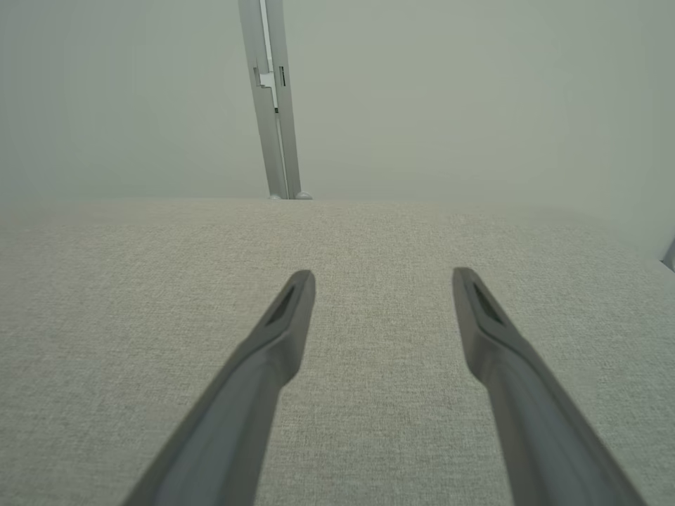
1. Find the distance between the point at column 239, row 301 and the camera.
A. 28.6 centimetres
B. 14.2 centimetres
A.
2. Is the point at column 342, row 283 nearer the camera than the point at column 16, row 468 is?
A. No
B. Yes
A.
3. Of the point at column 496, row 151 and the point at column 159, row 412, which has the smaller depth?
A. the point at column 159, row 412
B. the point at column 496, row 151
A.
